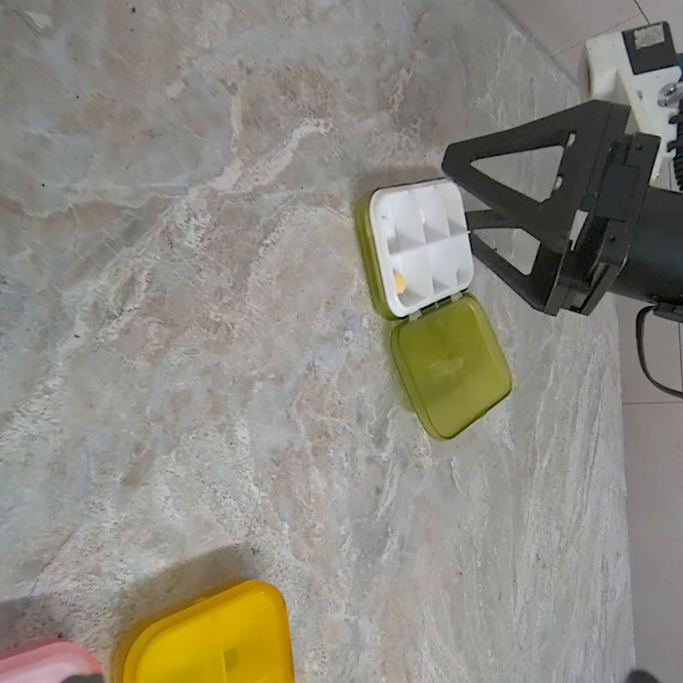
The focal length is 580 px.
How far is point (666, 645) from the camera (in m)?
0.66
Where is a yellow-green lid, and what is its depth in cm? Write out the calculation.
Pixel: (449, 358)
Endpoints: (427, 311), (475, 419)
Apparent size = √((475 − 427)² + (419 − 311)²) = 118 px
Actual size ≈ 7.4 cm
Depth = focal length × actual size / apparent size = 580 × 7.4 / 118 = 36.4 cm
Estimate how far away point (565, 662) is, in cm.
48.3
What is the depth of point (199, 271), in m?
0.25
